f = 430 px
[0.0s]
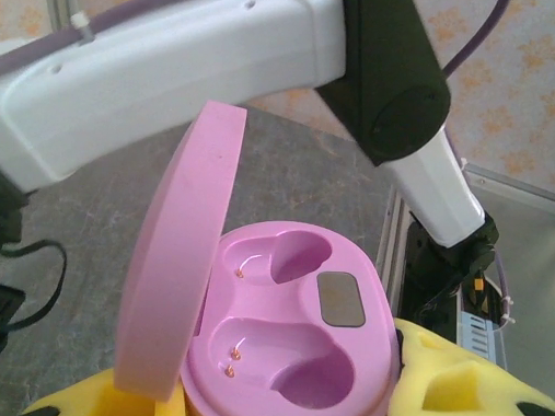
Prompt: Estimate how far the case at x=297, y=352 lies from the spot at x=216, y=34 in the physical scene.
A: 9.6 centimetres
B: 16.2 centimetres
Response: B

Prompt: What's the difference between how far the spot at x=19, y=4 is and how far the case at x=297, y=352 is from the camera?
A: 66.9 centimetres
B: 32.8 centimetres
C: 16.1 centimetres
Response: A

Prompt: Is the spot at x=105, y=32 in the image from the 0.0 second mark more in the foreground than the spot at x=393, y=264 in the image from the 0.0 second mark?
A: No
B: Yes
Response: B

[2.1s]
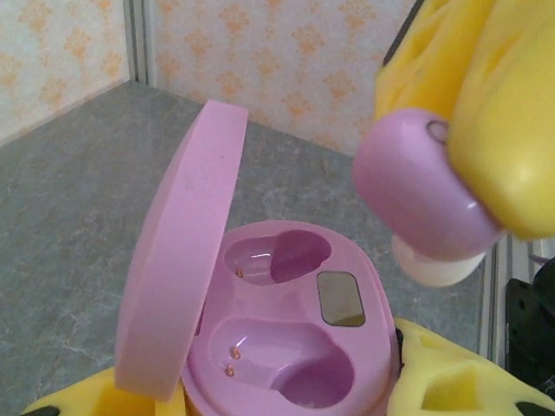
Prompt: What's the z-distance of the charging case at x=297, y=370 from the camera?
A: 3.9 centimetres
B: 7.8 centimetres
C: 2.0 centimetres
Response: B

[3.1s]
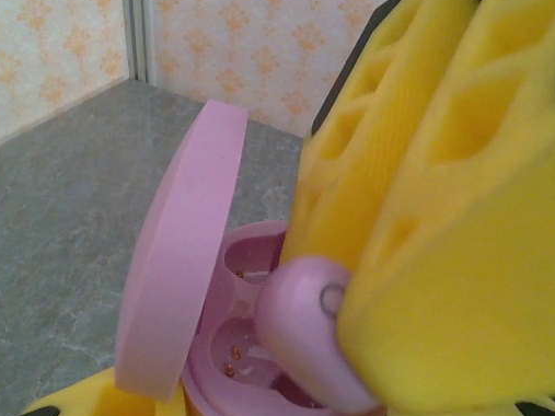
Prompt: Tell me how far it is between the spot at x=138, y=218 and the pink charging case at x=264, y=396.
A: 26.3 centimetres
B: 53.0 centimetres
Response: B

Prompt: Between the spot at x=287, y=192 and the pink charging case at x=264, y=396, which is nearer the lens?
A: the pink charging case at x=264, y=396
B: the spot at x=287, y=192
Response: A

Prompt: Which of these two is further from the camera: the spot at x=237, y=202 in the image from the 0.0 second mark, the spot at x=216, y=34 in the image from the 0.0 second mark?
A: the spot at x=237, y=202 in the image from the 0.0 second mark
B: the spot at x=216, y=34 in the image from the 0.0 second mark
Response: A

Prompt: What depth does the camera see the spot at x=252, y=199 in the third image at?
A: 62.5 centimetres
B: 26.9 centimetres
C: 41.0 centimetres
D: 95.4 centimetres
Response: A

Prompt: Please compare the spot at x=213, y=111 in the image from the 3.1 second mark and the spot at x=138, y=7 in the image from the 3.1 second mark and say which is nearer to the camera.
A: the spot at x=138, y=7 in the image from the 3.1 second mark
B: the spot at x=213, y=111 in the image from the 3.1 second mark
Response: B

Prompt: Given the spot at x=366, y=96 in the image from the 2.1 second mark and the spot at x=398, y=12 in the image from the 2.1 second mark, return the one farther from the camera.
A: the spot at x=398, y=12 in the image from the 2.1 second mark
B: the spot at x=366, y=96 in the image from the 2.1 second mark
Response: B

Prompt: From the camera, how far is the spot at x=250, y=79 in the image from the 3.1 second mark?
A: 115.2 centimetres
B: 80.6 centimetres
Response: B

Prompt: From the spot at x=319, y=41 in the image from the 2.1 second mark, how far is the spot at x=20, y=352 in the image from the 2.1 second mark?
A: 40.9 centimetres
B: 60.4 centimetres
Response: B

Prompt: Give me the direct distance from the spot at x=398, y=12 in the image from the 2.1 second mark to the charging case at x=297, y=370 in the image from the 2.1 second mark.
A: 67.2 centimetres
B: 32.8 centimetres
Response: A

